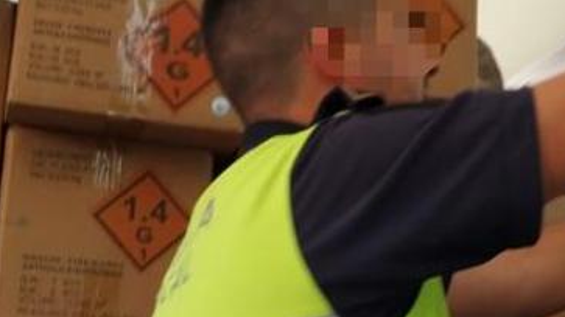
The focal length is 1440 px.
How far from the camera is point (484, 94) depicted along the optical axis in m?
1.13

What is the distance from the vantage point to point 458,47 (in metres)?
2.00

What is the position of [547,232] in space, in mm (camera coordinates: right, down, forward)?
(292, 82, 1580)

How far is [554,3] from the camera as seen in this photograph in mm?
3752

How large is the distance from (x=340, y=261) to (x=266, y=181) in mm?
109

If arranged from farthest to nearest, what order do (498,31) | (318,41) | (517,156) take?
(498,31) > (318,41) > (517,156)

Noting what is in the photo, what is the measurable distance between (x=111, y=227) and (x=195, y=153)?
0.16m

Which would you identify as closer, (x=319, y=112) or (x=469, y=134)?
(x=469, y=134)

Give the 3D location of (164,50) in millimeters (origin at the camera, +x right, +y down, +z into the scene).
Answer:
(-161, -148, 1973)

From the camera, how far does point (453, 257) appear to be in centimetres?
112

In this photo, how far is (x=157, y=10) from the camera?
1.99 metres

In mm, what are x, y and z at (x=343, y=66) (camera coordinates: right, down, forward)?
(54, -83, 1288)

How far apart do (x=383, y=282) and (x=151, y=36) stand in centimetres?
91

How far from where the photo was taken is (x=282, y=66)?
4.40 feet

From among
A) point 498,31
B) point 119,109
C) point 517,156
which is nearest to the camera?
point 517,156

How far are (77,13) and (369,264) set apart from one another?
94 centimetres

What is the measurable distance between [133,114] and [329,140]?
794mm

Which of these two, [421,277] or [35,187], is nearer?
[421,277]

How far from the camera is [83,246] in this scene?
194 cm

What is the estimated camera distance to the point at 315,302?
116 cm

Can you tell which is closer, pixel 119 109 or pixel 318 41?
pixel 318 41

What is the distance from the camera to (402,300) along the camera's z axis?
3.84ft

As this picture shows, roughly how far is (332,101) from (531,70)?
2.49 meters
